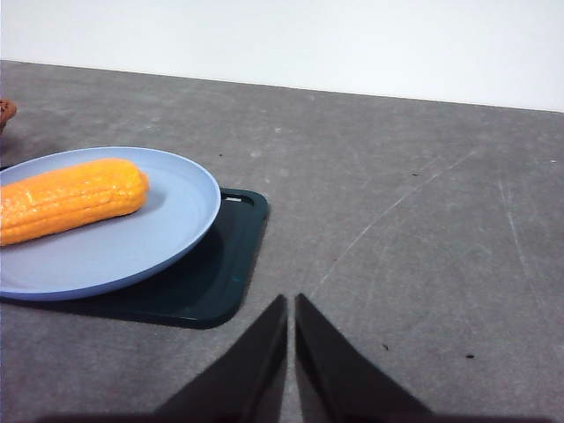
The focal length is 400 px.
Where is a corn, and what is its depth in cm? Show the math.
Location: (54, 202)
Edges: (63, 168), (77, 226)
Apparent size = sqrt((77 - 63)^2 + (226 - 168)^2) = 60 px
Actual size ≈ 4.8 cm
Distance = focal length * actual size / apparent size = 400 * 4.8 / 60 = 32.0 cm
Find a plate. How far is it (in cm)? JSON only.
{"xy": [104, 256], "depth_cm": 29.9}
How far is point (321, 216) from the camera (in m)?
0.378
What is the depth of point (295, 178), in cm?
43.7
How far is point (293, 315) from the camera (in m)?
0.273
